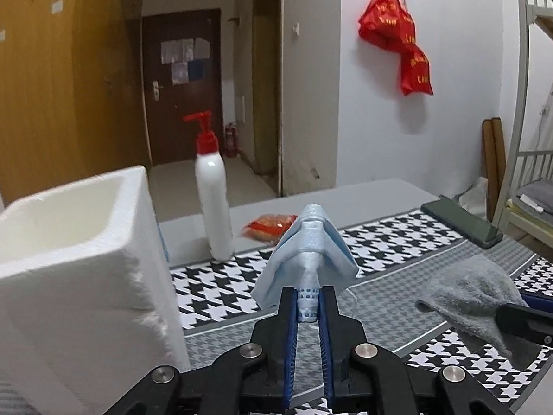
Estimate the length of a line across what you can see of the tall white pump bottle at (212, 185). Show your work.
True size ≈ 3.6 cm
Edge pixels: (198, 189), (226, 183)
Size in pixels = √((226 − 198)² + (189 − 183)²) = 29 px
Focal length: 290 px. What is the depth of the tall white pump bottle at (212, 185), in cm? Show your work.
Distance = focal length × true size / size in pixels = 290 × 3.6 / 29 = 36.0 cm
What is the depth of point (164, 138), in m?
3.309
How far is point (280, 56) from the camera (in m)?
1.853
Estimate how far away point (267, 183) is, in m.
2.757
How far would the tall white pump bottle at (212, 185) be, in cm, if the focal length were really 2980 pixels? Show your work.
Distance = focal length × true size / size in pixels = 2980 × 3.6 / 29 = 369.9 cm
